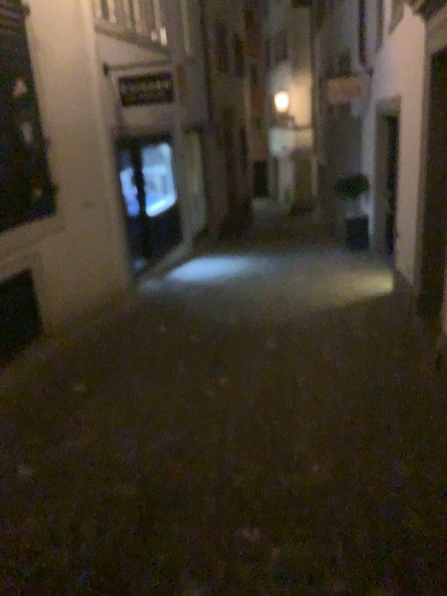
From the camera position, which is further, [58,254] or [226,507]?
[58,254]

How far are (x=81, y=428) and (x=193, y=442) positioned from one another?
757 mm

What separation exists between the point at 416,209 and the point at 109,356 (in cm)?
303

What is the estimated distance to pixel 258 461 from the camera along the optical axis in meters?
2.83

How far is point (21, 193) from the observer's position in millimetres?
4336

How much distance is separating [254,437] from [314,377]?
996 mm

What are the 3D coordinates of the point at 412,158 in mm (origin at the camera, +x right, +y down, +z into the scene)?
(1694, -1190, 4566)

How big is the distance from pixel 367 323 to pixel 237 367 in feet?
4.46

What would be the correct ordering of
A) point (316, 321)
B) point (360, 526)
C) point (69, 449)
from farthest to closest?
point (316, 321)
point (69, 449)
point (360, 526)

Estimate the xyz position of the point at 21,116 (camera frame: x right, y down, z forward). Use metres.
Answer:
(-1.73, -1.50, 4.38)

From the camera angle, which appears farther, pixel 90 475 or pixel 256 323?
pixel 256 323

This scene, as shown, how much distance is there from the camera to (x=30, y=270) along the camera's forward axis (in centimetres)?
455

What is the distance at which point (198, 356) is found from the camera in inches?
173

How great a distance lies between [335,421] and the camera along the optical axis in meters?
3.20

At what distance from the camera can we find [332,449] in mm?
2877

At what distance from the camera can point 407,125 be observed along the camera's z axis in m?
4.55

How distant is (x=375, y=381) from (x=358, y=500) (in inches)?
58.2

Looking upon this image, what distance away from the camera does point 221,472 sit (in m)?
2.72

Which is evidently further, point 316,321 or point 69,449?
point 316,321

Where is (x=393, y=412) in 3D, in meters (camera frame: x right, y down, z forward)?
(1.09, 0.77, 3.24)

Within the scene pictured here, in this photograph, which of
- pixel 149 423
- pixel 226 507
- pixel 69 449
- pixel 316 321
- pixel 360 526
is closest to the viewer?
pixel 360 526

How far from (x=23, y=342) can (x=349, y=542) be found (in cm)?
326

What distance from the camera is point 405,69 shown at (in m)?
4.45
